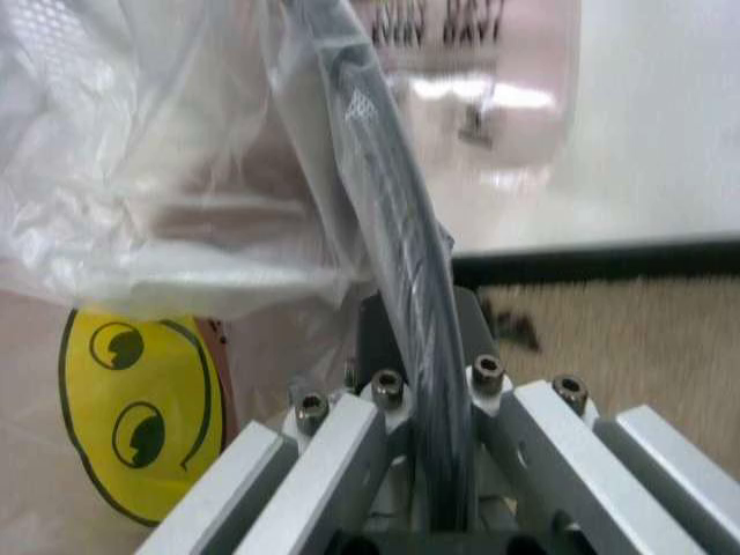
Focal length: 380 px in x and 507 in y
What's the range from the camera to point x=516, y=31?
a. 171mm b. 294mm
b.
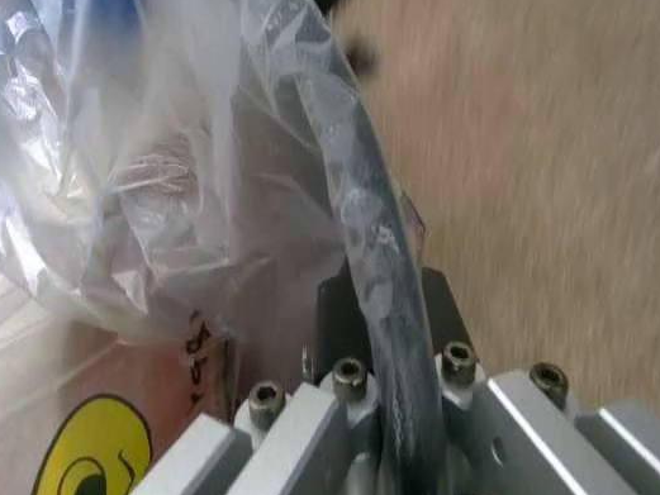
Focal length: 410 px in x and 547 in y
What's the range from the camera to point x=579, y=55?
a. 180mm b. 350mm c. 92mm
b.
